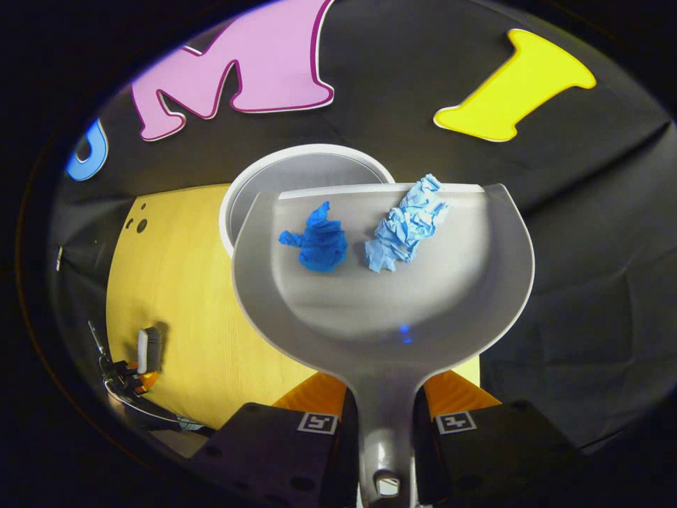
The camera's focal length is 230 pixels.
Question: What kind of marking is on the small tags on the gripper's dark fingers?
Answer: They have a black and white square pattern, like a printed marker code.

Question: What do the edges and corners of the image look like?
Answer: Dark, with a rounded vignette

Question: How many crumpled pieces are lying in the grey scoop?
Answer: Two pieces

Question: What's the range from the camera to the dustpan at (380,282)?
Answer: 0.155 metres

